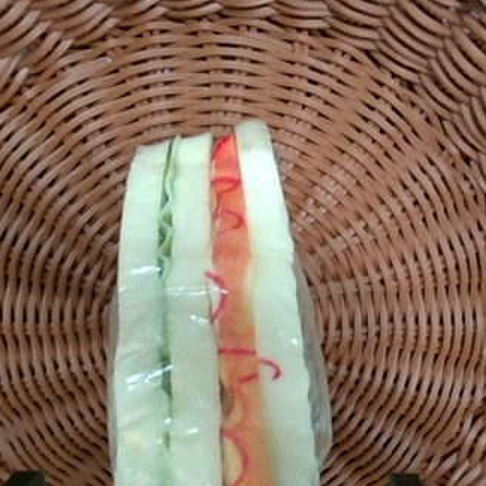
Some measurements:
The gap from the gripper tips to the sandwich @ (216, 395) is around 4 cm.
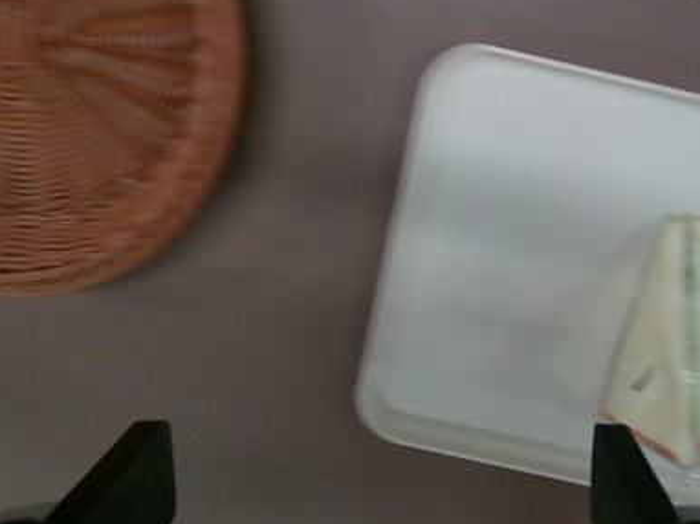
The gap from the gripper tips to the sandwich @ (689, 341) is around 31 cm.
